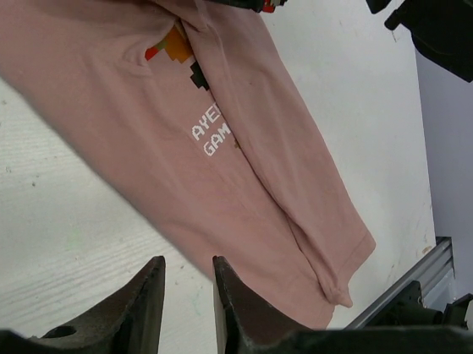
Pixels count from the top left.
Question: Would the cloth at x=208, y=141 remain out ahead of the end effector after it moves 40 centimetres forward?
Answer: no

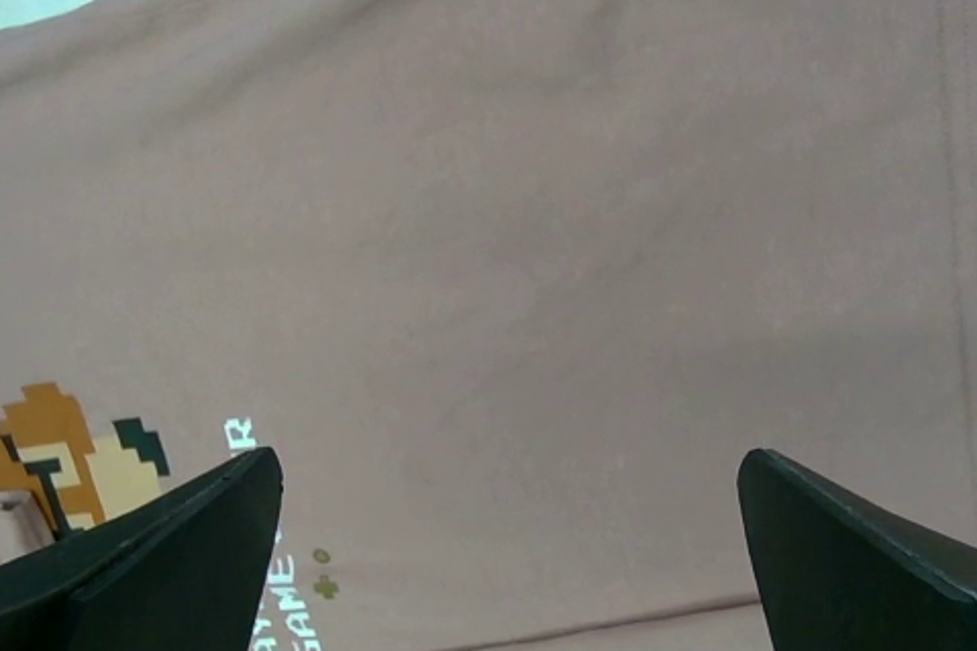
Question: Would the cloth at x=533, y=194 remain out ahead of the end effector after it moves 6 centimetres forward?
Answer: yes

